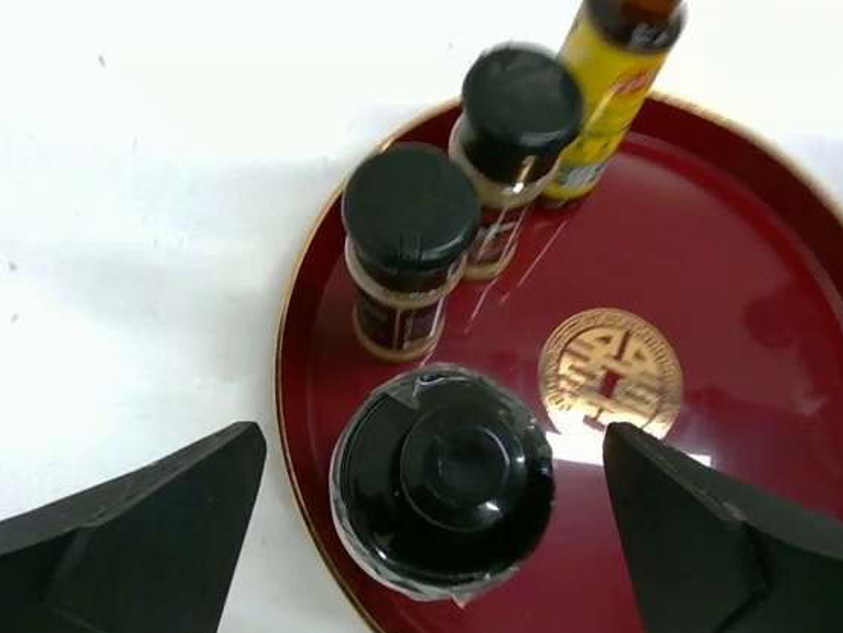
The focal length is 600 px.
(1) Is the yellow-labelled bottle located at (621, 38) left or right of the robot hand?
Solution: right
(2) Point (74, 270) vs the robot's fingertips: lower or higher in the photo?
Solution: Higher
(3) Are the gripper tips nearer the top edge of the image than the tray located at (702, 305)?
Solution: Nope
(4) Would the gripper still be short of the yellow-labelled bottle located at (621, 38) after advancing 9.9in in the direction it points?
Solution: Nope
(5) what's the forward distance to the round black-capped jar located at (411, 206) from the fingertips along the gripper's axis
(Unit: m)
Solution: 0.065
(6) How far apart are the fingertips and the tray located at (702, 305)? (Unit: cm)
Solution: 20.6
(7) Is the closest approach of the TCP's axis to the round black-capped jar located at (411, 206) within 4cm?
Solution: Yep
